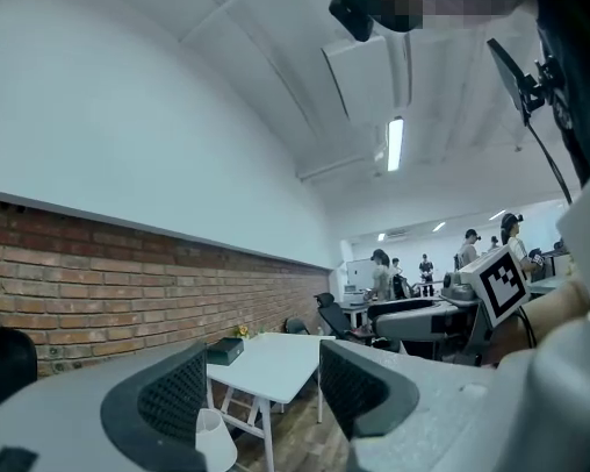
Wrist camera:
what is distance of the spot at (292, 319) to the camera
The camera sees the spot at (292, 319) at a depth of 1.78 m.
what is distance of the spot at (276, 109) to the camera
The camera sees the spot at (276, 109) at a depth of 1.93 m.
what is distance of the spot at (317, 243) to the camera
The camera sees the spot at (317, 243) at a depth of 2.91 m.
